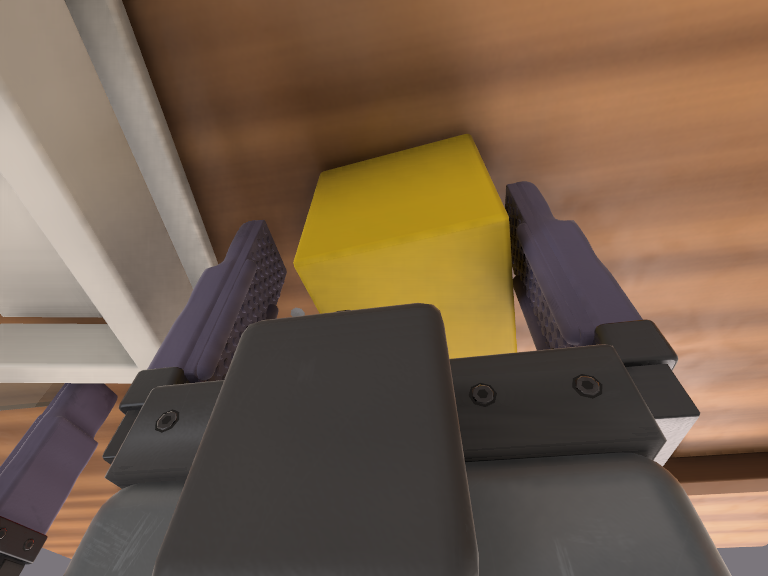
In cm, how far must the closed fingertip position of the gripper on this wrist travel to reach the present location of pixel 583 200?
9.2

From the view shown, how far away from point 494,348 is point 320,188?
9.1 cm

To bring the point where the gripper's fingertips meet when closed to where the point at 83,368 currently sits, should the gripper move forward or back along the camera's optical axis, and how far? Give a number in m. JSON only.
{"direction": "forward", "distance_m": 0.022}

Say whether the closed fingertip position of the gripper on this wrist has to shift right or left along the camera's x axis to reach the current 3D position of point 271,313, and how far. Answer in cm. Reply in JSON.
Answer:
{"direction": "left", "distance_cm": 4.4}

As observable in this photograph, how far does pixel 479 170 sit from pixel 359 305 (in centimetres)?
6.0

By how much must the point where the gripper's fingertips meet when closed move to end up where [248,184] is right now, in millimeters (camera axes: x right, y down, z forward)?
(-61, -22, 11)

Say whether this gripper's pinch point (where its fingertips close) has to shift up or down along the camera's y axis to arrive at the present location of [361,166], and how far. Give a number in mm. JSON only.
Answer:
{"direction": "up", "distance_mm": 26}

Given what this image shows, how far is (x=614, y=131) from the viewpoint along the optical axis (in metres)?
0.152

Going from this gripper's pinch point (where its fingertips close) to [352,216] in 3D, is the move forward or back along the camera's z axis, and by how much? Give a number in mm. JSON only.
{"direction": "back", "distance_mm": 31}

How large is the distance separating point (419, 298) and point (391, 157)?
6.4cm

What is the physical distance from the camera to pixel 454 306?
12.6cm

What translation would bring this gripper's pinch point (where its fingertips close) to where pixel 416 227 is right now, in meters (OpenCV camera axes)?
(0.008, 0.006, -0.046)

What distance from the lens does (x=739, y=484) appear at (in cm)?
32.4

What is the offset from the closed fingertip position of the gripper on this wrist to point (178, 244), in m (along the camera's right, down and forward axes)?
(-0.098, 0.003, 0.023)

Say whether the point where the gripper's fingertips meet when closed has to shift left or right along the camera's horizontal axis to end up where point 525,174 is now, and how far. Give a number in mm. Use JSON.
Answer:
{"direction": "right", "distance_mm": 60}

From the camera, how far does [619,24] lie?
128 mm

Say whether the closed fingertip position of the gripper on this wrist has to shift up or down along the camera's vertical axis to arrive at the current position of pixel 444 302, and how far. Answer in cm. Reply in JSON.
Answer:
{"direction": "down", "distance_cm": 2.8}

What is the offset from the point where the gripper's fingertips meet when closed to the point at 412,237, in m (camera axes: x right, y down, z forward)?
(0.007, 0.009, -0.048)

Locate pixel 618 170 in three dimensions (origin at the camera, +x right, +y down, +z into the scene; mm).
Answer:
(100, -50, 162)

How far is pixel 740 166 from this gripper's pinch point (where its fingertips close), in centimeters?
15.3
